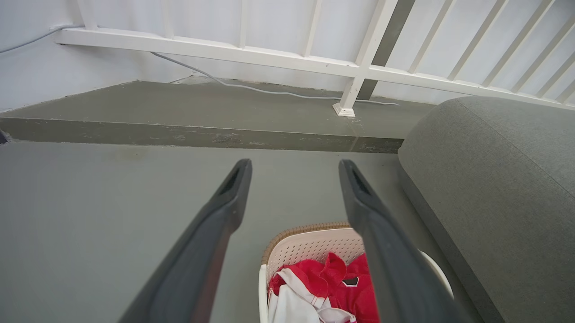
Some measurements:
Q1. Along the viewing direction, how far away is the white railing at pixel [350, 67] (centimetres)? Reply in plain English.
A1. About 68.8cm.

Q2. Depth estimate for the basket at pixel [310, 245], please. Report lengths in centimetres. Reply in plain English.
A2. The basket at pixel [310, 245] sits about 40.2cm away.

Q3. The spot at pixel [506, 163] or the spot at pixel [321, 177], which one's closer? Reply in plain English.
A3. the spot at pixel [506, 163]

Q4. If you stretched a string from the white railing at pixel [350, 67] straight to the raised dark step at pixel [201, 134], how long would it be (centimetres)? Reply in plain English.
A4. Close to 49.5cm.

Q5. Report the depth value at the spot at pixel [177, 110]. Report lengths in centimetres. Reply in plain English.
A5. The camera is 64.0cm from the spot at pixel [177, 110].

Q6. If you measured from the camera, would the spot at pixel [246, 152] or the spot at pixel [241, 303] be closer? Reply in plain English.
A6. I'd say the spot at pixel [241, 303].

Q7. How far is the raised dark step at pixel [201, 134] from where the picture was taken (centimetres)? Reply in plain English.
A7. It's about 61.6cm away.

